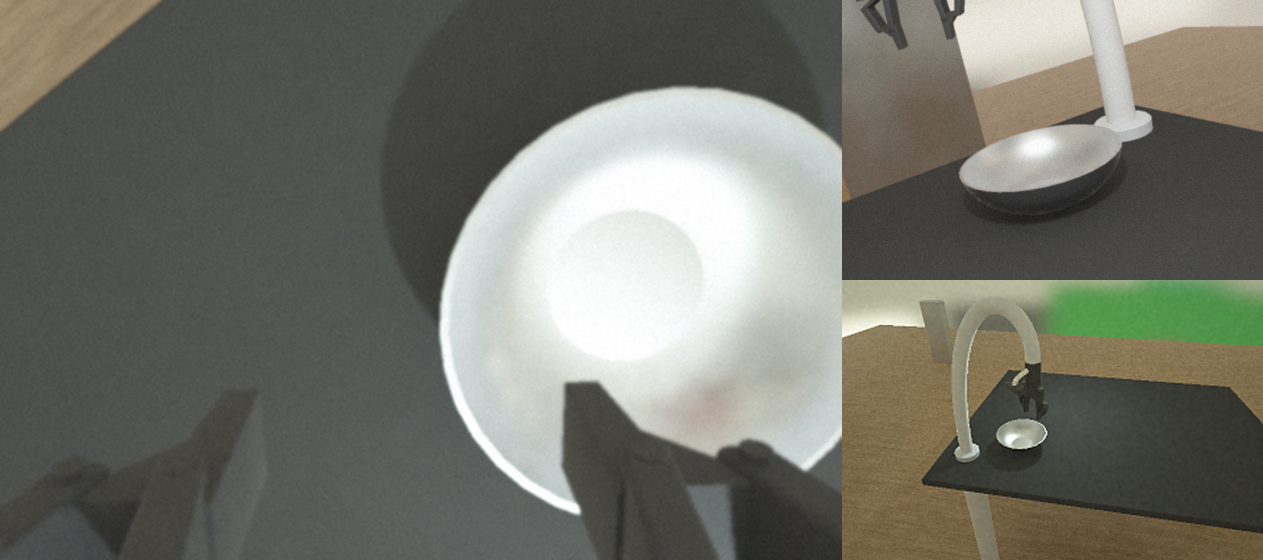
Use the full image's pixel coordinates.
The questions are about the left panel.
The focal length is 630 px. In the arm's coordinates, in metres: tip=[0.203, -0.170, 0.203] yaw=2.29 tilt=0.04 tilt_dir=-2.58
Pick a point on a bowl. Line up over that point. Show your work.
Bowl: pixel (671, 283)
Spot straight below the gripper: (404, 219)
Error right in the picture: about 0.136 m
Error up in the picture: about -0.036 m
Picture right, in the arm's axes = (cos(yaw), sin(yaw)) = (cos(2.29), sin(2.29)) = (-0.659, 0.752)
Picture up, in the arm's axes = (-sin(yaw), cos(yaw)) = (-0.752, -0.659)
Move = error right * picture right + error up * picture up = 0.136 * (-0.659, 0.752) + (-0.036) * (-0.752, -0.659) = (-0.063, 0.126) m
Goal = tip + move = (0.203, -0.170) + (-0.063, 0.126) = (0.140, -0.044) m
Length of the move = sqrt((-0.063)^2 + 0.126^2) = 0.141 m
Lined up before moving (within 0.02 m)? 0.141 >= 0.02, so no
